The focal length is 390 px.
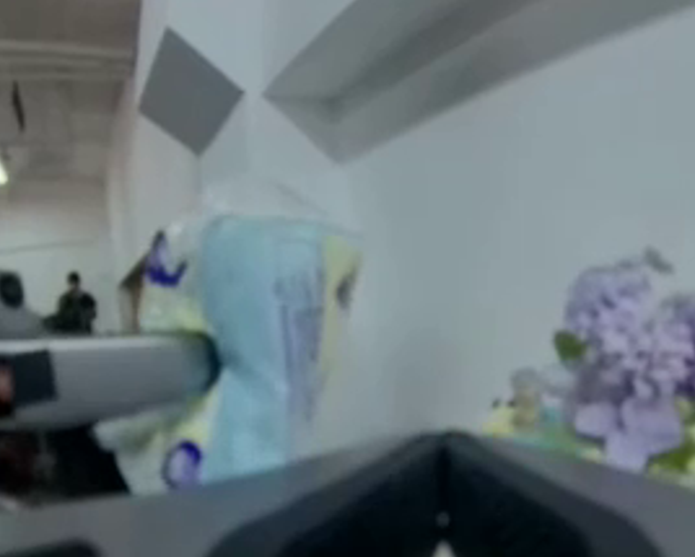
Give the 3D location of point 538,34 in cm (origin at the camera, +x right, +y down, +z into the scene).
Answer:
(24.3, -32.9, 42.4)

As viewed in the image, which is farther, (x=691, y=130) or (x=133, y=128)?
(x=133, y=128)

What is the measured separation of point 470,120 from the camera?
0.541 meters

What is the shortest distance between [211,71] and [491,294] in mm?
680

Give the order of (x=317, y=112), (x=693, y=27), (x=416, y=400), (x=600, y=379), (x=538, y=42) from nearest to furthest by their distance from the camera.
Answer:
(x=600, y=379) → (x=693, y=27) → (x=538, y=42) → (x=416, y=400) → (x=317, y=112)

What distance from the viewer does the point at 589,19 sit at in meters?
0.362

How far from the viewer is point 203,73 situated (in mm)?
743

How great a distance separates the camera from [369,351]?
2.737 ft

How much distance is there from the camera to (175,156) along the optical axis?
64.41 inches

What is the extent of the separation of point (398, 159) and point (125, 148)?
326.3cm

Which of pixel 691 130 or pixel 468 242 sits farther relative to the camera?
pixel 468 242

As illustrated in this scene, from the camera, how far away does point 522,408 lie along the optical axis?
0.349 metres

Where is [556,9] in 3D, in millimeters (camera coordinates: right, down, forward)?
(259, -356, 394)

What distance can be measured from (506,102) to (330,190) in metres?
0.429

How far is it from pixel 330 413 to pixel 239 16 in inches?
32.90

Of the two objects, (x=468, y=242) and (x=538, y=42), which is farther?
(x=468, y=242)

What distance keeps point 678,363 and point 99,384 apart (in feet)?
0.711

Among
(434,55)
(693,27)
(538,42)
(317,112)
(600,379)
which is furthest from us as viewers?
(317,112)

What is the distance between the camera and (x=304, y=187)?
2.597ft

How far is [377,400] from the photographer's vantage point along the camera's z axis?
2.734 feet

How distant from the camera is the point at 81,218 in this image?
216.23 inches

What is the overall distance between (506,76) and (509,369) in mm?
436

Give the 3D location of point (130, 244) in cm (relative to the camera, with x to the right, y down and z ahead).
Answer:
(-188.8, -26.7, 332.6)
